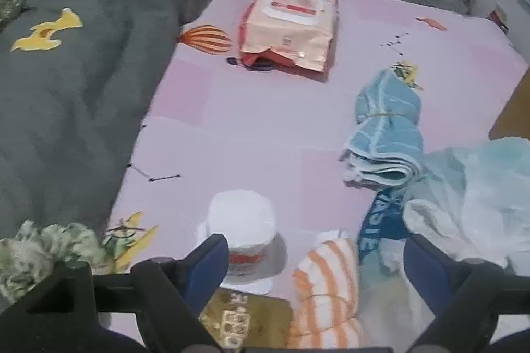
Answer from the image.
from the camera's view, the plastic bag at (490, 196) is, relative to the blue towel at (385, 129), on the right.
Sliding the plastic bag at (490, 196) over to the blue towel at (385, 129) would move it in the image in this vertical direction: up.
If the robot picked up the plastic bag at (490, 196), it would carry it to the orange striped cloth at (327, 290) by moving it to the left in the frame.
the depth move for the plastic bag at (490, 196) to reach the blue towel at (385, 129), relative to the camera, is farther
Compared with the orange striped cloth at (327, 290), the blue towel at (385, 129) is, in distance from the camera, farther.
